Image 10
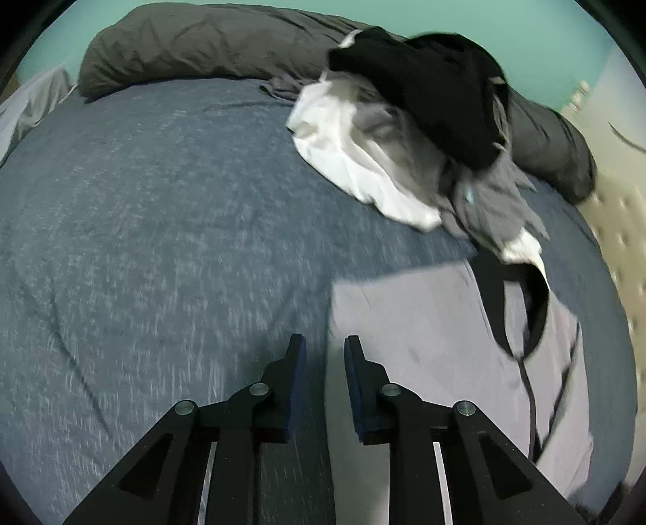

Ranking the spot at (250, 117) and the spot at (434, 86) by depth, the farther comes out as the spot at (250, 117).
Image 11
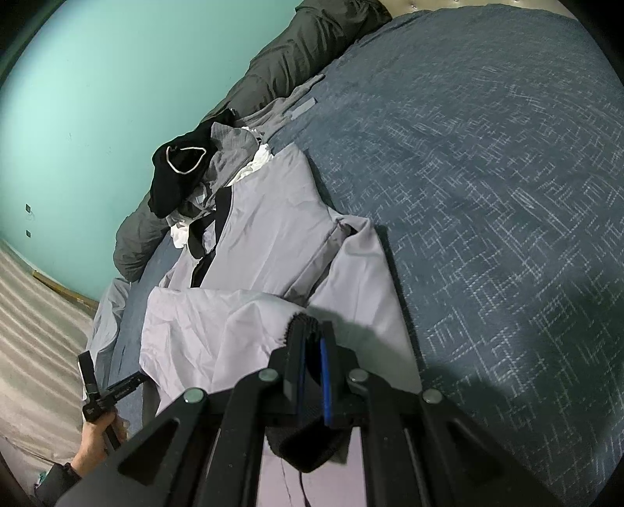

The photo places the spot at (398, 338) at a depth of 124 mm.
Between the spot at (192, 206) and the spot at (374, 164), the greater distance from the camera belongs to the spot at (192, 206).
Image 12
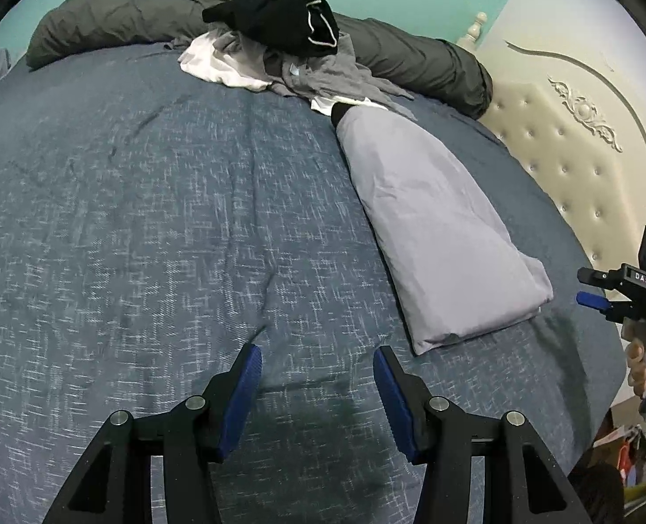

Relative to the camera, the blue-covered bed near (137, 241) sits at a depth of 187 mm.
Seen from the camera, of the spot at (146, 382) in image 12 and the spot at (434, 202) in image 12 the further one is the spot at (434, 202) in image 12.
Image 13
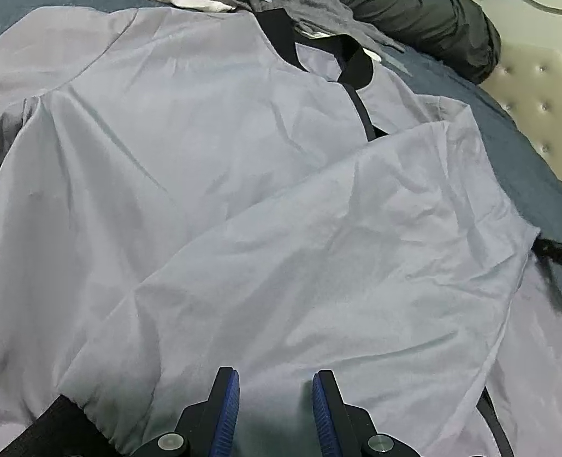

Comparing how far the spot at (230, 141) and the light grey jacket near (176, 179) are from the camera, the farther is the spot at (230, 141).
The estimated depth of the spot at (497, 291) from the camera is 202 mm.
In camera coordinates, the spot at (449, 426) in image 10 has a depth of 63 mm.
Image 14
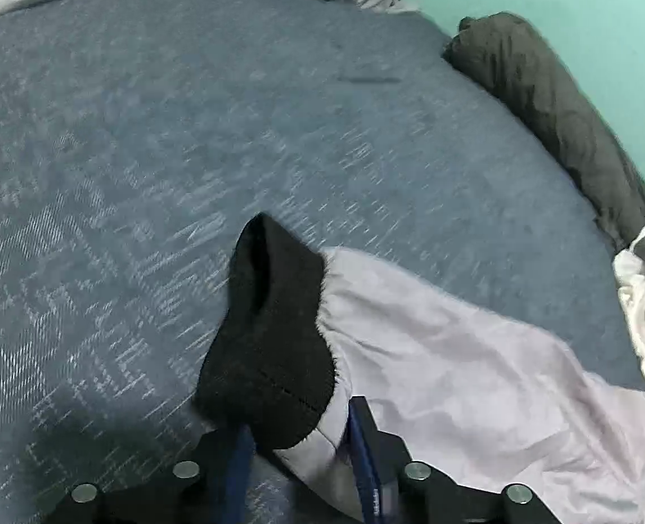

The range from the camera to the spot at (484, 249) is 261 mm.
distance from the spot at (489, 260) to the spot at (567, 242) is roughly 281 mm
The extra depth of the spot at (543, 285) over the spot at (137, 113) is 126 mm.
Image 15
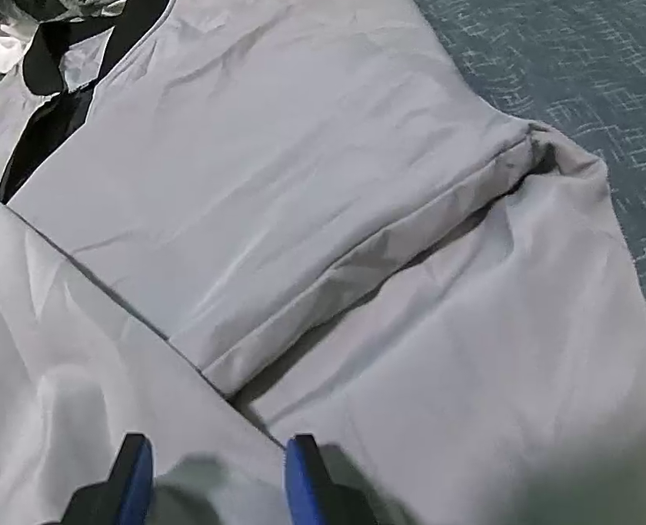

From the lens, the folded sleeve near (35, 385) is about 137 mm away.
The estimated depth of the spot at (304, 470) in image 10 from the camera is 132 mm.
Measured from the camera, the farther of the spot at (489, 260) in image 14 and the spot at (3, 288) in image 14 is the spot at (489, 260) in image 14.
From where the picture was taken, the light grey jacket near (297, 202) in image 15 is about 160 mm away.
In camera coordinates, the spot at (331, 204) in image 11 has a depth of 258 mm.
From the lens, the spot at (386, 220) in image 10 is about 275 mm away.
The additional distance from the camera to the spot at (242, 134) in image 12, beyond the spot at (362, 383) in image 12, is 125 mm.
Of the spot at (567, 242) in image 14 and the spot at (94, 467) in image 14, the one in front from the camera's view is the spot at (94, 467) in image 14.
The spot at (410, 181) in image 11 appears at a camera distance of 188 mm.
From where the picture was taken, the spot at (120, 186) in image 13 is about 136 mm away.
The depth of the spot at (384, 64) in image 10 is 194 mm.
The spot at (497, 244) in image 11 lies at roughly 110 mm from the camera.
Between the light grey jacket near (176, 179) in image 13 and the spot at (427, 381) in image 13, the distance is 154 mm.
